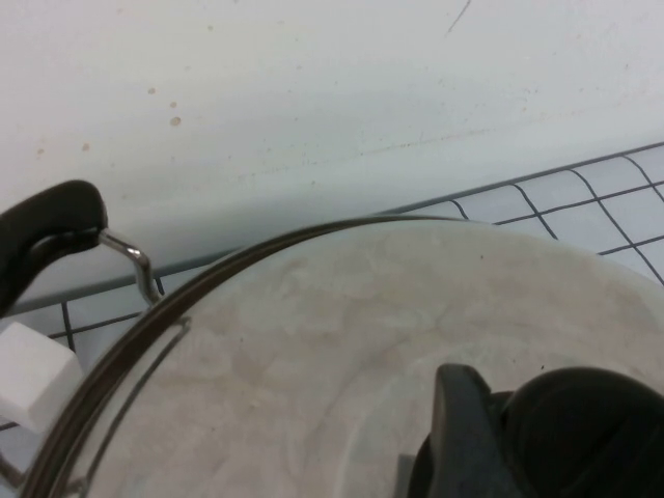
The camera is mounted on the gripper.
closest to lens, the spot at (464, 111) or the spot at (198, 150): the spot at (198, 150)
depth difference (the spot at (135, 184) farther than the white block @ (30, 372)): 49 mm
distance from camera to the spot at (91, 381): 177 mm
Euclidean distance the white block @ (30, 372) to the spot at (198, 150): 136 mm
